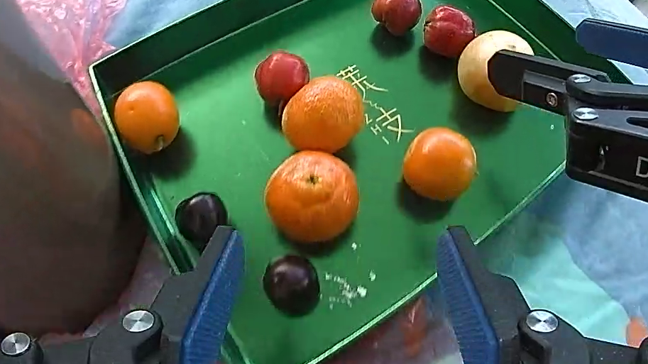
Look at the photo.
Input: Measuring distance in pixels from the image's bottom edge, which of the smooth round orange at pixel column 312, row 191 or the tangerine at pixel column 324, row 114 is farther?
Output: The tangerine
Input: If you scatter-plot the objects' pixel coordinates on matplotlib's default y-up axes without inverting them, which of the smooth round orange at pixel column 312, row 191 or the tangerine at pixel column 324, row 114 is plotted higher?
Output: The smooth round orange
